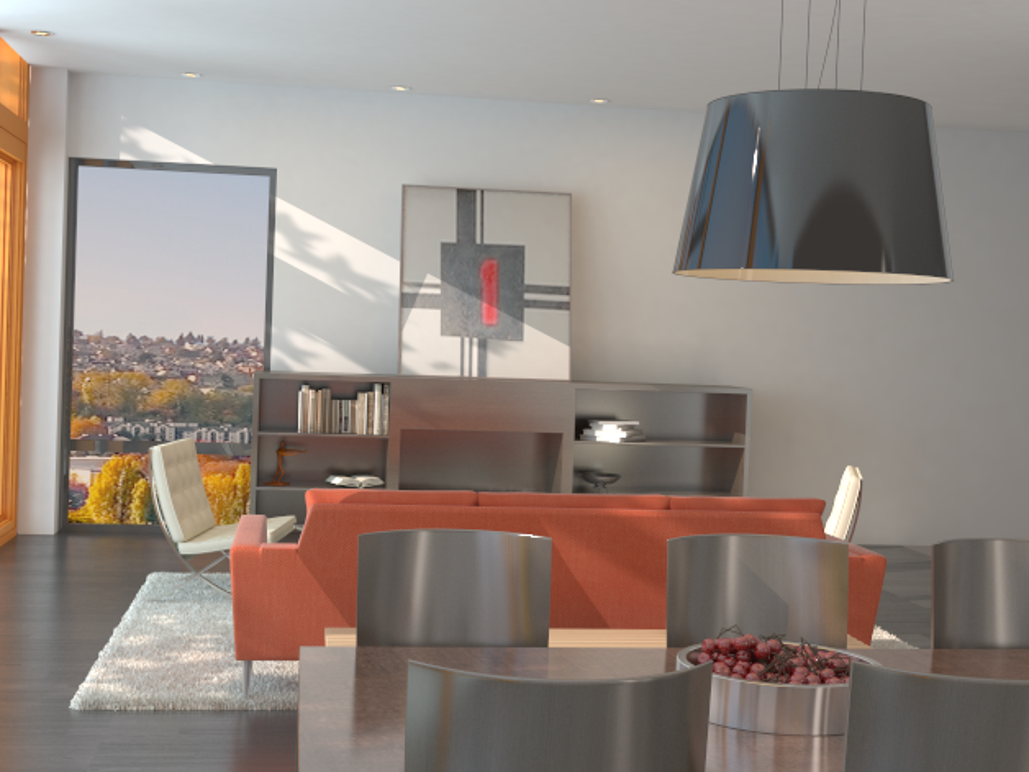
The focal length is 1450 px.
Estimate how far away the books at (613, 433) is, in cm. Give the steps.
Edge pixels: (583, 433), (643, 433)
Real size: about 42.0 cm
Size in pixels = 643 - 583 = 60 px
Depth = focal length * real size / size in pixels = 1450 * 42.0 / 60 = 1015.0 cm
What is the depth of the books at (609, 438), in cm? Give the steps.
Edge pixels: (582, 435), (644, 438)
Real size: about 43.3 cm
Size in pixels = sqrt((644 - 582)^2 + (438 - 435)^2) = 62 px
Depth = focal length * real size / size in pixels = 1450 * 43.3 / 62 = 1012.7 cm
